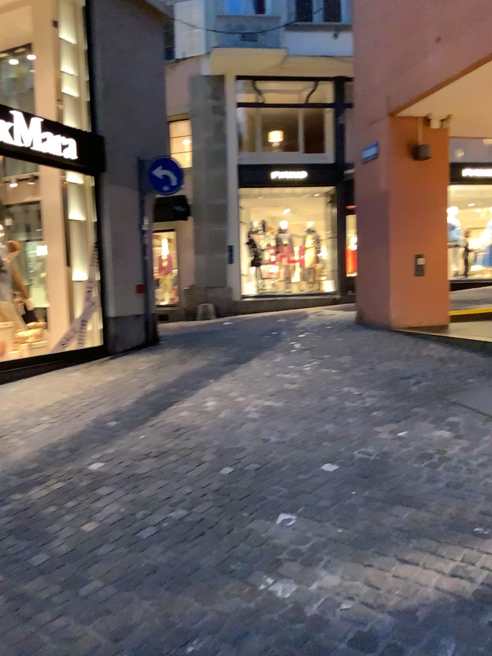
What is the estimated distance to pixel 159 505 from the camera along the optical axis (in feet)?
9.45

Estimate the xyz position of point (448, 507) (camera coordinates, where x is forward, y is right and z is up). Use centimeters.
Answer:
(252, 95, -87)

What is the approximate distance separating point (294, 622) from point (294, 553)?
1.42 feet

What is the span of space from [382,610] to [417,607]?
0.40 ft

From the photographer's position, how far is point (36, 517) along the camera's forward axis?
2887mm

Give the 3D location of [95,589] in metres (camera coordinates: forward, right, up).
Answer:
(2.18, -0.60, -1.08)

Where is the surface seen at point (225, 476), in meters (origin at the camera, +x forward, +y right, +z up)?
(3.15, -0.11, -0.90)

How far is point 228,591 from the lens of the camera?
207cm

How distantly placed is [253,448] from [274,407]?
0.93 metres

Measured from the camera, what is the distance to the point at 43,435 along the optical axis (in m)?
4.29

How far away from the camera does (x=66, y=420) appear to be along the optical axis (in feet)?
15.2

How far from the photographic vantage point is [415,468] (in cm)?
299

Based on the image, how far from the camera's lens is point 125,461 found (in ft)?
11.7

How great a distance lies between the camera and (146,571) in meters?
2.26

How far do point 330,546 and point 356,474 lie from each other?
0.76m

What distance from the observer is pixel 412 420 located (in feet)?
12.6
